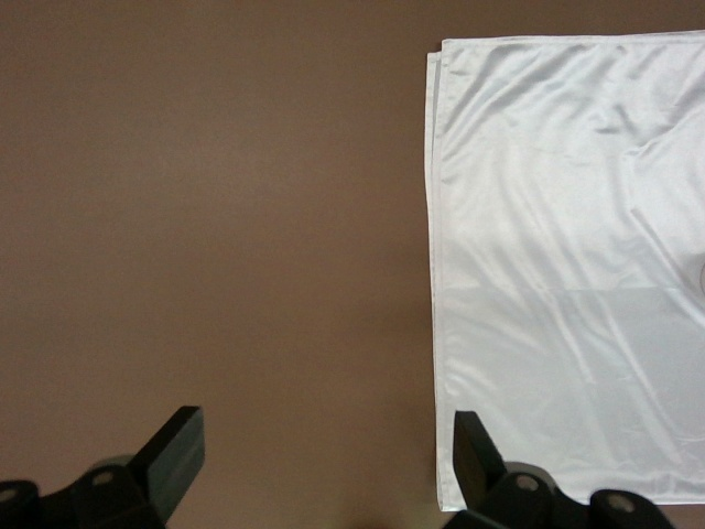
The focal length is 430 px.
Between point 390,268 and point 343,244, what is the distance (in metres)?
0.076

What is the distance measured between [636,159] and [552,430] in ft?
1.368

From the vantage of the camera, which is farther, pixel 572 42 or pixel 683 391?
pixel 683 391

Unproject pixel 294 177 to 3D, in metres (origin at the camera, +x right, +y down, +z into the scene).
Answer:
(-0.085, -0.127, 0.593)

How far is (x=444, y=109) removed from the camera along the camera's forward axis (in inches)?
22.78

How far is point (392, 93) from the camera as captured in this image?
0.576m

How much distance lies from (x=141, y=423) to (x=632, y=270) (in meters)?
0.768

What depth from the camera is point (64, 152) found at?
23.03 inches

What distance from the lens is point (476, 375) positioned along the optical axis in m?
0.641

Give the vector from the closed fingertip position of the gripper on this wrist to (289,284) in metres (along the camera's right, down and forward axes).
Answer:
(-0.086, -0.040, 0.453)

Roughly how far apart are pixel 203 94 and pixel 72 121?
18.5cm

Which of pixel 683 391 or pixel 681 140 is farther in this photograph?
pixel 683 391

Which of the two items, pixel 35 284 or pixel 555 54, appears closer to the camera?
pixel 555 54

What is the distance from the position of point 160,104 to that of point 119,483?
58.6 cm

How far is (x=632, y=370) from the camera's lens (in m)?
0.640

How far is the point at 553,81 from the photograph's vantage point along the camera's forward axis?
57.3 cm

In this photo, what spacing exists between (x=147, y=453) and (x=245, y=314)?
51.6 cm

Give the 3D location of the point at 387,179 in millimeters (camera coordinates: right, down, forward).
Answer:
(43, -125, 594)

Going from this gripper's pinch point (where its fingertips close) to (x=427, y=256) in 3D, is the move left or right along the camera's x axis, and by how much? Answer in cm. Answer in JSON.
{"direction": "right", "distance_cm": 11.3}

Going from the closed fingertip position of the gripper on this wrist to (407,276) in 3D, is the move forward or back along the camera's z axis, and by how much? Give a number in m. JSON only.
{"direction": "forward", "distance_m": 0.452}

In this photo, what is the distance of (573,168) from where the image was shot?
592 mm

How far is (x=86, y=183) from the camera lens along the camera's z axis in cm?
59.2

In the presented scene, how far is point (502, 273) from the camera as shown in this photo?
24.23 inches

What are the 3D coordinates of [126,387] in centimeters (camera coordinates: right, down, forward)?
(-34.6, 17.8, 63.9)

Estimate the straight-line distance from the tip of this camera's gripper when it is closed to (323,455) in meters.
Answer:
0.545
